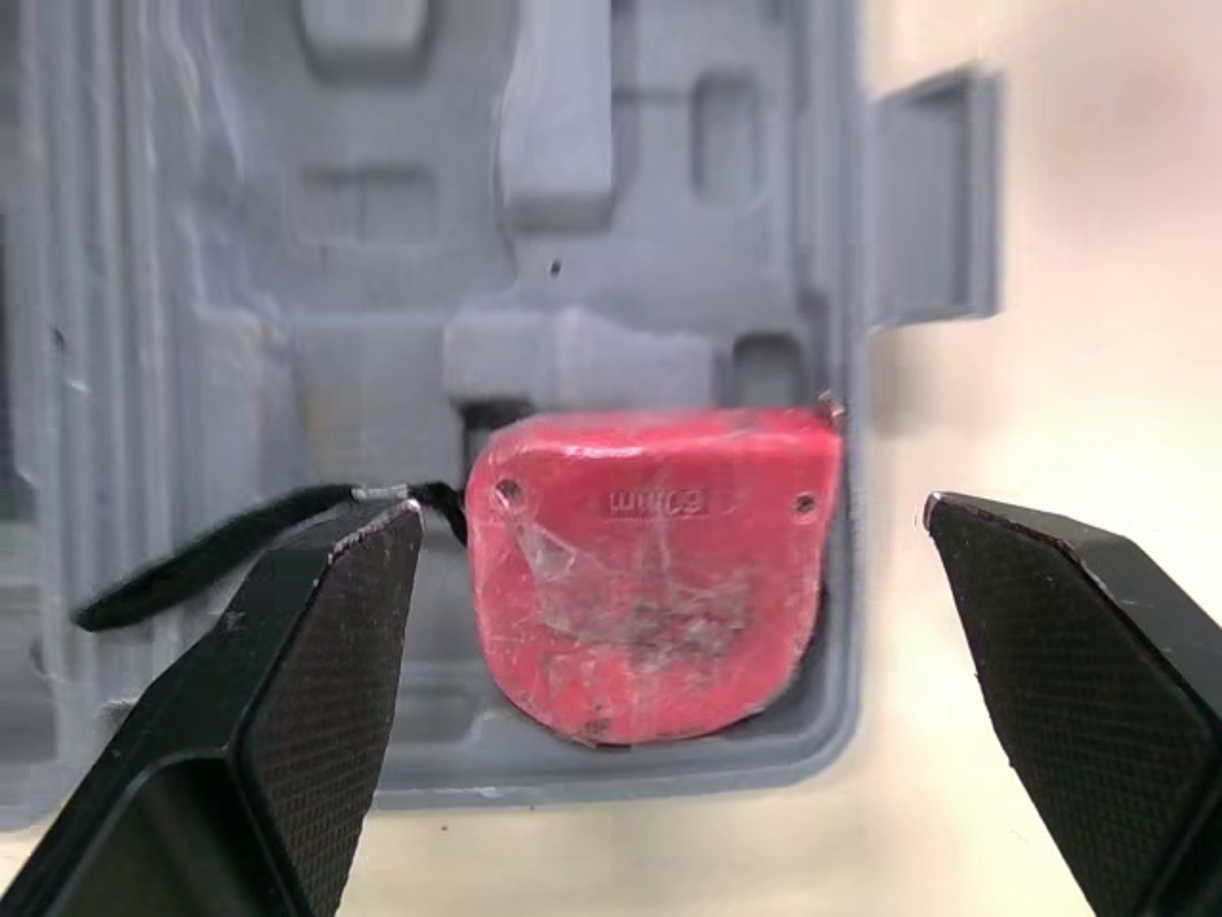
[request] Find the true width of the red tape measure.
a. 5.5 cm
b. 3.2 cm
[reply] a
[request] Tell me how far into the scene the red tape measure sits, measured from the camera.
a. 2.4 cm
b. 11.5 cm
c. 5.2 cm
d. 1.1 cm
[reply] b
